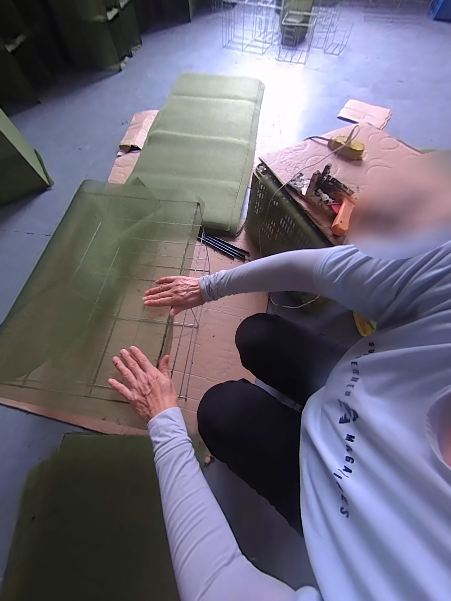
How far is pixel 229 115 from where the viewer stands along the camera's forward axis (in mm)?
1437

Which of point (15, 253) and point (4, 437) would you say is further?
point (15, 253)

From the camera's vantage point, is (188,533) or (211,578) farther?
(188,533)

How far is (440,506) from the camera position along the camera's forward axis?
0.150 m

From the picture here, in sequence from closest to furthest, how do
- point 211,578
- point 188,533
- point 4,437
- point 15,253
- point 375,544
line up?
point 375,544 < point 211,578 < point 188,533 < point 4,437 < point 15,253

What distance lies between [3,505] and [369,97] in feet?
9.772

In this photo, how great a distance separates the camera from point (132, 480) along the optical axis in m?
0.775

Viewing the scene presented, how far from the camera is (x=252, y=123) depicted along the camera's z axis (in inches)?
53.86

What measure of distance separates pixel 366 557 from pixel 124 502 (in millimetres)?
887

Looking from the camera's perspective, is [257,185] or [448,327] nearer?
[448,327]

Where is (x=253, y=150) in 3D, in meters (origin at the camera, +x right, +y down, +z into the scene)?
(0.182, -0.975, 1.324)

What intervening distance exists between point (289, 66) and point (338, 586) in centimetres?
280.2

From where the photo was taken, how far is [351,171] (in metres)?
0.735

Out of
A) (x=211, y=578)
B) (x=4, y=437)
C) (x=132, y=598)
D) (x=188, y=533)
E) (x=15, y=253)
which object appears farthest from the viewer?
(x=15, y=253)

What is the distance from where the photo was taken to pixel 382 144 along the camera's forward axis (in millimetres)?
797

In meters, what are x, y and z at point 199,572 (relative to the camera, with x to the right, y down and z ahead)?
(-0.029, 0.311, 0.233)

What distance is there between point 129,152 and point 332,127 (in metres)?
1.438

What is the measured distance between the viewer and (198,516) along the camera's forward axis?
268mm

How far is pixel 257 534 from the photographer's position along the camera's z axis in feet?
2.244

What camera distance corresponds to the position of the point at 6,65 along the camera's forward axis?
1.362 metres

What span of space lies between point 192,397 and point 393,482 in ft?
2.248

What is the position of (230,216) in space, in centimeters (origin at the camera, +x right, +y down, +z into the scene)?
(2.6, -43.4, 105.0)

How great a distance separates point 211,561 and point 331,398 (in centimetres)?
24.4
